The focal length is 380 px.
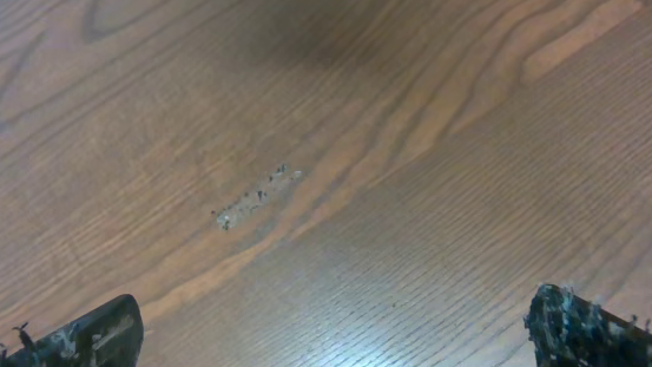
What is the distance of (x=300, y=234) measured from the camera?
31.2cm

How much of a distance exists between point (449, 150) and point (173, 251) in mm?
244

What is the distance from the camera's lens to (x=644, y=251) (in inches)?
10.90

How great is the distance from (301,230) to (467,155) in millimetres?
145

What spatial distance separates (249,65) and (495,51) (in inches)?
7.93

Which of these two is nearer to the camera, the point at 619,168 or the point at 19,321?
the point at 619,168

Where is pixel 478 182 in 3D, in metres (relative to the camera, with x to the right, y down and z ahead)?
(0.118, -0.001, 0.297)

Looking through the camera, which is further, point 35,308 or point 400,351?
point 35,308

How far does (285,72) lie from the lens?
325 millimetres

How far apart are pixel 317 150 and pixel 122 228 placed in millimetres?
185

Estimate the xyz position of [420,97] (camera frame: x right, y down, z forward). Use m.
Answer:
(0.076, -0.069, 0.308)

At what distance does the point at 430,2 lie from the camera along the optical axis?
0.31 m

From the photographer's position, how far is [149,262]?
1.077 feet

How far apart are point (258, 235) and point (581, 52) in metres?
0.29

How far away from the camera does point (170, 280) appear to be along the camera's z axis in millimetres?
324

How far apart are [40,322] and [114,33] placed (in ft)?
0.88

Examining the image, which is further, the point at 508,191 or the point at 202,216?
the point at 202,216

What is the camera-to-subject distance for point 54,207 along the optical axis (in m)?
0.34

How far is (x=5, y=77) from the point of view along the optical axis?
0.36 m

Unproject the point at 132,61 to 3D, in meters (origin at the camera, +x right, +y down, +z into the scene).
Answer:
(-0.173, -0.109, 0.345)

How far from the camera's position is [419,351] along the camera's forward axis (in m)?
0.29
